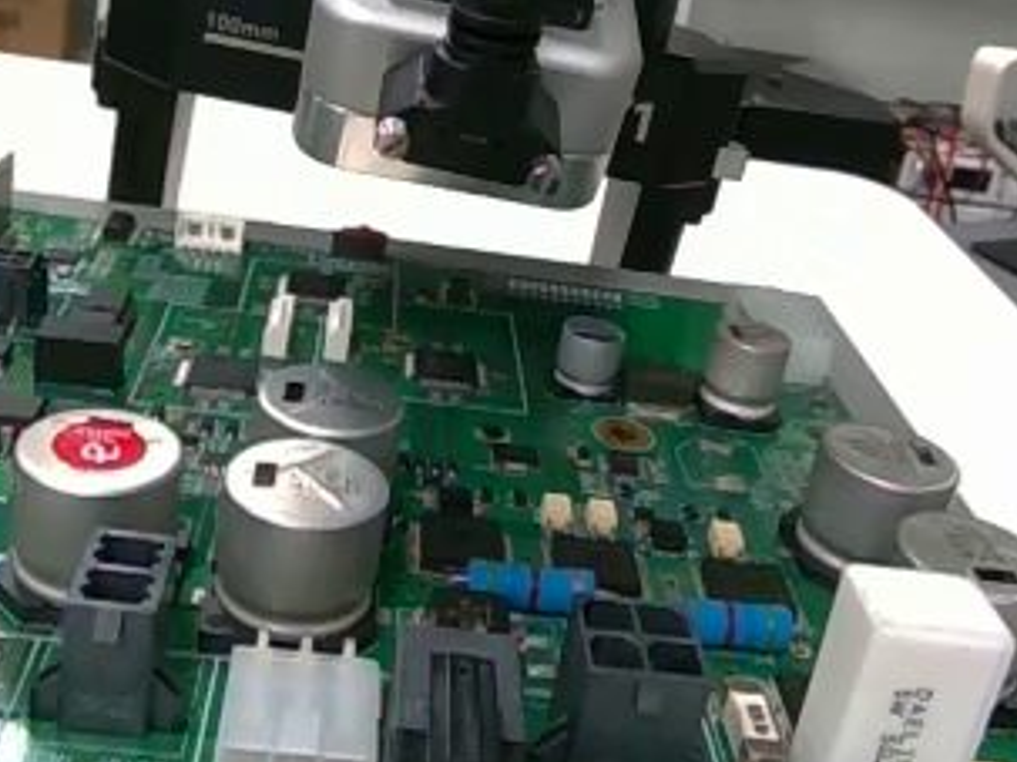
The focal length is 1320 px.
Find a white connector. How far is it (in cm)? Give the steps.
Position in the image: (293, 750)
Opposite edges: (219, 732), (379, 752)
Apparent size = sqrt((379 - 219)**2 + (752 - 732)**2) = 161 px
Physical size ~ 1.4 cm
Distance = focal length * physical size / apparent size = 1320 * 1.4 / 161 = 11.5 cm
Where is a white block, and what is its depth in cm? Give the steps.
Position in the image: (907, 693)
Opposite edges: (810, 683), (984, 736)
Apparent size = sqrt((984 - 810)**2 + (736 - 683)**2) = 182 px
Physical size ~ 1.7 cm
Distance = focal length * physical size / apparent size = 1320 * 1.7 / 182 = 12.3 cm
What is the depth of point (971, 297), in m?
0.725
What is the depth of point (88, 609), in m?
0.124
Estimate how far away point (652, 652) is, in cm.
13.4
